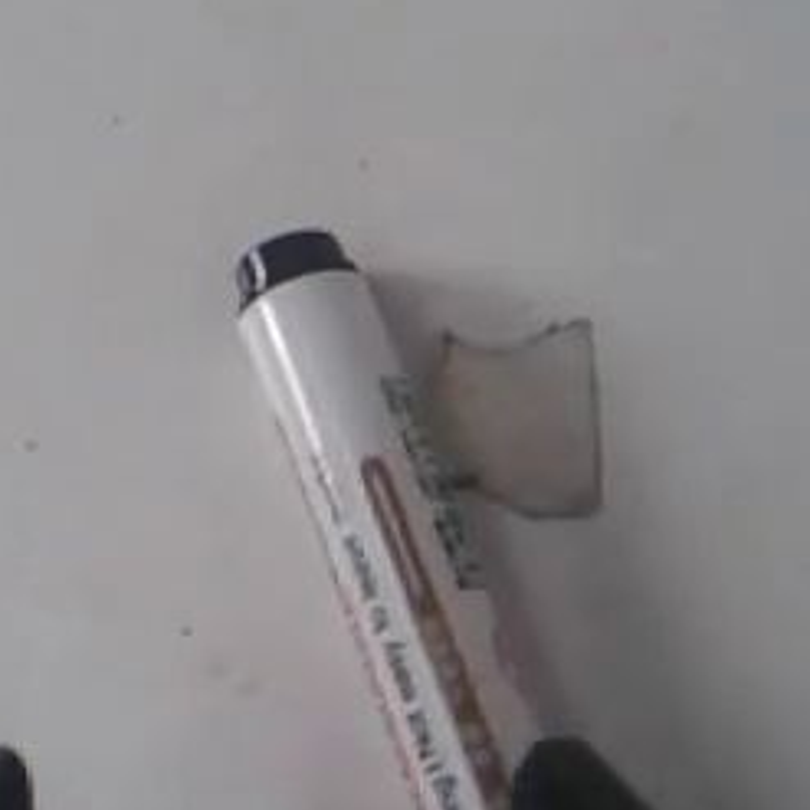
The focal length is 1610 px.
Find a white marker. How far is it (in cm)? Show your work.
Location: (339, 391)
Endpoints: (368, 669), (495, 623)
Apparent span = √((495 − 368)² + (669 − 623)²) = 135 px
Physical span ≈ 1.3 cm
Depth = focal length × physical span ÷ apparent span = 1610 × 1.3 ÷ 135 = 15.5 cm
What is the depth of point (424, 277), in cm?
17.5
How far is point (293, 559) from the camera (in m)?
0.166
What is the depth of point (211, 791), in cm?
15.9
